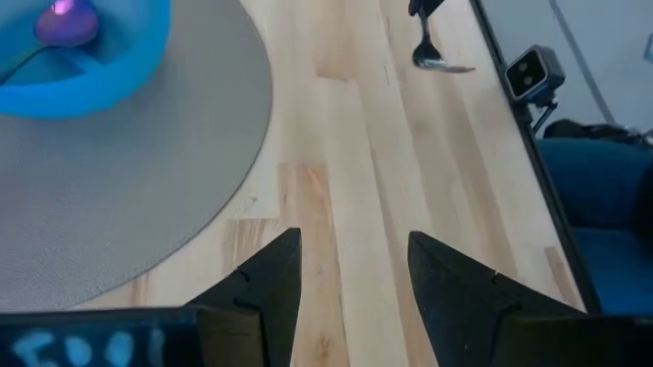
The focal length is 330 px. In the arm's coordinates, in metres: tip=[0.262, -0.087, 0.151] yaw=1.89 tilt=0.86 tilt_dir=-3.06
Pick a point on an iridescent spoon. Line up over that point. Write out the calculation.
Iridescent spoon: pixel (66, 25)
Going straight down, the gripper lands at: (294, 300)
Gap right in the picture ≈ -0.186 m
Gap up in the picture ≈ 0.188 m
Picture right, in the arm's axes = (cos(yaw), sin(yaw)) = (cos(1.89), sin(1.89)) = (-0.314, 0.949)
Picture up, in the arm's axes = (-sin(yaw), cos(yaw)) = (-0.949, -0.314)
Move = gap right · picture right + gap up · picture up = -0.186 · (-0.314, 0.949) + 0.188 · (-0.949, -0.314) = (-0.120, -0.236) m
Goal = tip + move = (0.262, -0.087) + (-0.120, -0.236) = (0.142, -0.323) m
Length of the move = √((-0.120)² + (-0.236)²) = 0.265 m
Lined up to begin with (within 0.02 m)? 0.265 ≥ 0.02, so no
